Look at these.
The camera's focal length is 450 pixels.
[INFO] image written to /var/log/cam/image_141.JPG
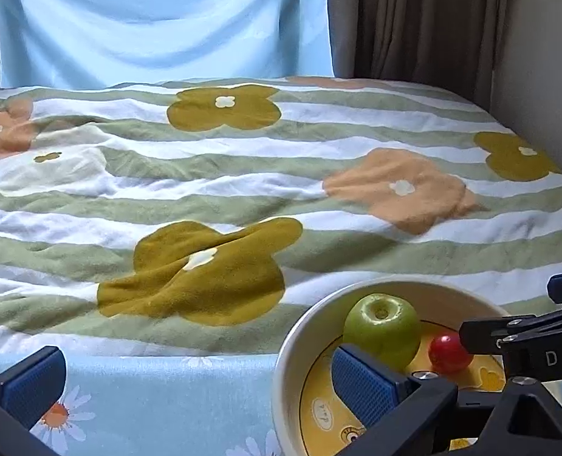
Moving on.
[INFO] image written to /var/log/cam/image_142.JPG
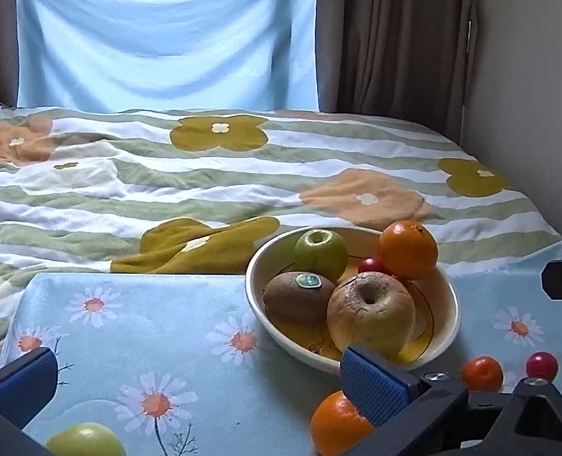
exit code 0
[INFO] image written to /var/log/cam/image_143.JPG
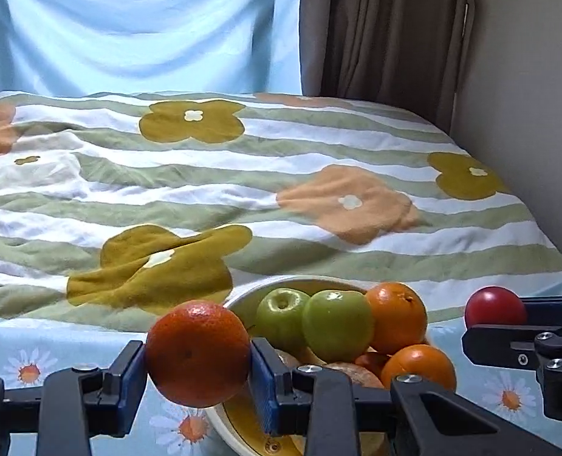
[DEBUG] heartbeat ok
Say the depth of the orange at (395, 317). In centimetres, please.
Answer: 33.8 centimetres
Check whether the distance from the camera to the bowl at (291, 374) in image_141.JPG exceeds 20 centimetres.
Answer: Yes
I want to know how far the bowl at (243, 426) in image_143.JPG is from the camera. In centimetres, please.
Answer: 30.8 centimetres
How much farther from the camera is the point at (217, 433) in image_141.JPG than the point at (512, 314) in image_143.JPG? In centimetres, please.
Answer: 7.0 centimetres
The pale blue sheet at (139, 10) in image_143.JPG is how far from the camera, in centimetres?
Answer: 134.6 centimetres
